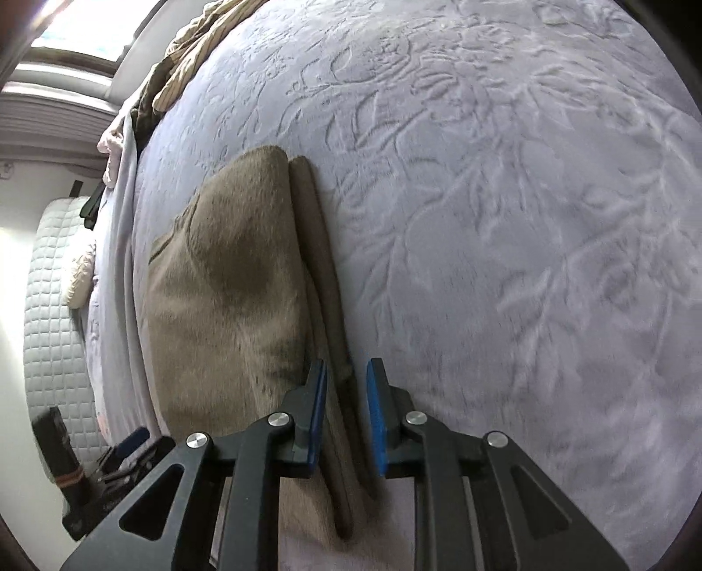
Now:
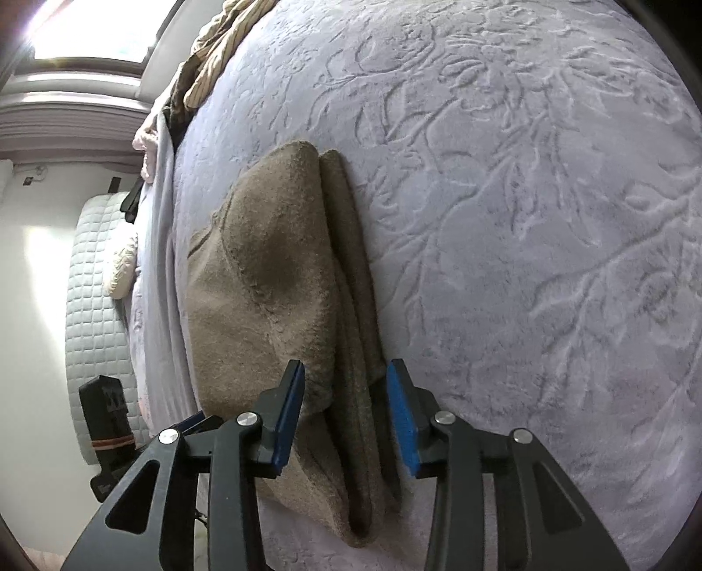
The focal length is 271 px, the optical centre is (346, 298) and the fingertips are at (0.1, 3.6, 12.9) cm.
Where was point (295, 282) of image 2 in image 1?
[264, 283]
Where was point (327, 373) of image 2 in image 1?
[295, 373]
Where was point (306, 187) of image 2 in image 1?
[276, 190]
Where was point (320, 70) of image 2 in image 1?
[294, 77]
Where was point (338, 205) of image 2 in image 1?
[305, 210]
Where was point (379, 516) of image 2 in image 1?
[359, 519]
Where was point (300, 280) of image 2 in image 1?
[269, 281]
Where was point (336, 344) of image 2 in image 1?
[305, 345]
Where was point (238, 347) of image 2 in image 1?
[201, 352]
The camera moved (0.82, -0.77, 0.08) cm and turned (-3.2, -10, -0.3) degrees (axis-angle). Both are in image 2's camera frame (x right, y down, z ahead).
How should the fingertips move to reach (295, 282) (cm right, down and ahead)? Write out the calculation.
In image 1: (264, 283)
Lens distortion: too large to triangulate
Depth ≈ 14.7 cm
Right of the camera = (x − centre x) × depth ÷ focal length = (295 − 346) × 14.7 ÷ 271 = -2.8 cm
Down from the camera = (y − centre y) × depth ÷ focal length = (282 − 298) × 14.7 ÷ 271 = -0.9 cm
From the fingertips = (right, down, depth) − fingertips = (-2.8, -0.9, 14.7) − (0.1, 3.6, 12.9) = (-2.9, -4.5, 1.8) cm
Between the fingers? no
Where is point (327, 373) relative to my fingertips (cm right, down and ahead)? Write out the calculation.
In image 1: (295, 373)
Lens distortion: too large to triangulate
Depth ≈ 13.1 cm
Right of the camera = (x − centre x) × depth ÷ focal length = (327 − 346) × 13.1 ÷ 271 = -0.9 cm
Down from the camera = (y − centre y) × depth ÷ focal length = (373 − 298) × 13.1 ÷ 271 = 3.6 cm
From the fingertips = (right, down, depth) − fingertips = (-0.9, 3.6, 13.1) − (0.1, 3.6, 12.9) = (-1.0, 0.0, 0.2) cm
Between the fingers? yes
